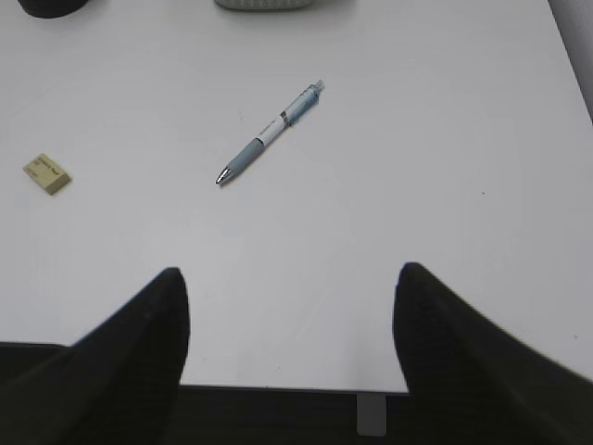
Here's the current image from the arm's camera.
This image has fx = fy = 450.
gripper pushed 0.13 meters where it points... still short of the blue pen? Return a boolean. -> true
